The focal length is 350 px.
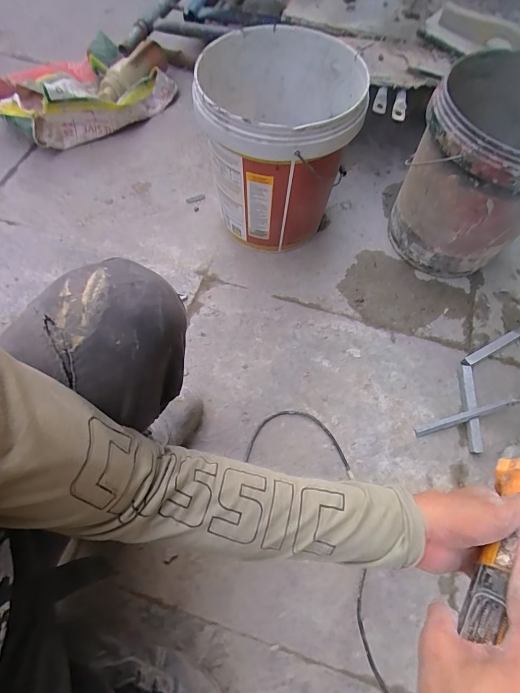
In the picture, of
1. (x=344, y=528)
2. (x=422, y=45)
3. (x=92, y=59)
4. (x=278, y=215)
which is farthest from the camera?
(x=92, y=59)

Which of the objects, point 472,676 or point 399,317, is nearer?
point 472,676

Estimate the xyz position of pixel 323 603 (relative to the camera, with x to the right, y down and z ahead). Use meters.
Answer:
(0.102, 0.412, 0.566)

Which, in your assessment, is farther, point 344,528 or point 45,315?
point 344,528

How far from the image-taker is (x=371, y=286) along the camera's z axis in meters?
0.824

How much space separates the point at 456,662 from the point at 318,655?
38.5 cm

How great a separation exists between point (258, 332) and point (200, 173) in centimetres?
49.7

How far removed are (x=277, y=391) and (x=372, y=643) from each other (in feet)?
1.401

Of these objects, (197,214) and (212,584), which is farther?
(197,214)

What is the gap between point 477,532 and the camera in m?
0.301

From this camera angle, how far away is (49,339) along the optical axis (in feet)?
0.831

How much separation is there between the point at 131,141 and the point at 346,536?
110.2 cm

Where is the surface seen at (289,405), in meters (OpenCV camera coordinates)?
(0.058, 0.116, 0.700)

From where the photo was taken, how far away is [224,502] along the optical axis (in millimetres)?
315

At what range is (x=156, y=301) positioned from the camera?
27.2cm

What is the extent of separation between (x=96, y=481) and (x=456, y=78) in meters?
0.835

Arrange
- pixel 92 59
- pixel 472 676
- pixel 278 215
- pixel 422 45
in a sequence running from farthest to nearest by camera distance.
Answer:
pixel 92 59, pixel 422 45, pixel 278 215, pixel 472 676

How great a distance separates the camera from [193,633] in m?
0.546

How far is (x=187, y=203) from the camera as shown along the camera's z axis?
0.913m

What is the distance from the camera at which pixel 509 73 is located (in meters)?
0.658

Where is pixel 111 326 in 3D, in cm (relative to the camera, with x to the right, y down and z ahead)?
(-10.6, -1.4, 25.1)

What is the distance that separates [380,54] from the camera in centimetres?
85.2

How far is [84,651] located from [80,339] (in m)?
0.436
